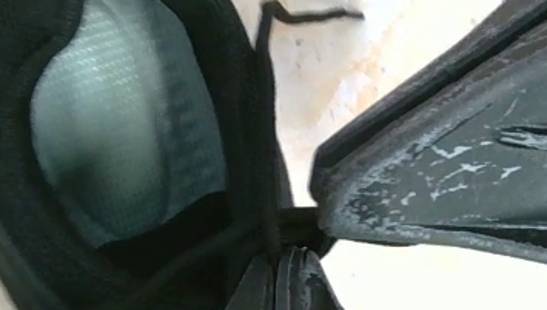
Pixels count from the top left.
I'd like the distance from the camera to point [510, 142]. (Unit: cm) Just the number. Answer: 12.5
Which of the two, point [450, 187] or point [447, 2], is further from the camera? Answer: point [447, 2]
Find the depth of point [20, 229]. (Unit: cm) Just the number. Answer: 14.6
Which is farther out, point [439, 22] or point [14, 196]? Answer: point [439, 22]
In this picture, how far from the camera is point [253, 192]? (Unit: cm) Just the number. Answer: 16.6
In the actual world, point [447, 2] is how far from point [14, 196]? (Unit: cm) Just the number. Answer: 24.9
